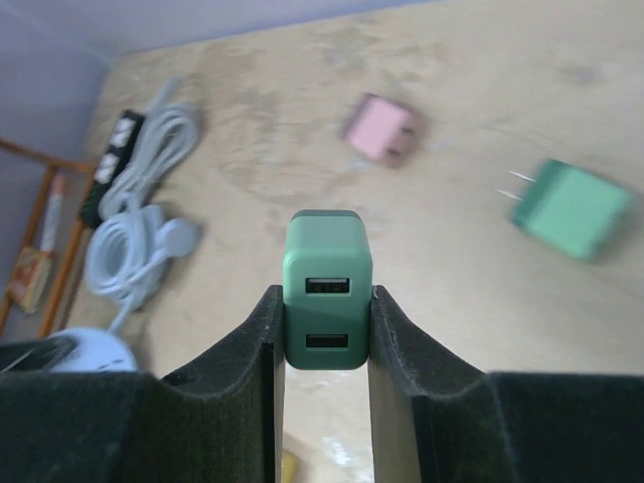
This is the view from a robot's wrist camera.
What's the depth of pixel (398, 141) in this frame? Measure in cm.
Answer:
Maybe 31.0 cm.
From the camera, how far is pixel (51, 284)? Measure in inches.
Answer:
24.0 in or so.
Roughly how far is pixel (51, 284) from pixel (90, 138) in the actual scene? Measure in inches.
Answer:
Close to 9.2 in.
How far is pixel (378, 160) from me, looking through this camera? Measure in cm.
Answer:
31.0 cm from the camera.
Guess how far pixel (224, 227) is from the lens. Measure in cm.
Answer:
That's 43.0 cm.
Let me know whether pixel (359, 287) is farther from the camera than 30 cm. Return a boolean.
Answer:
False
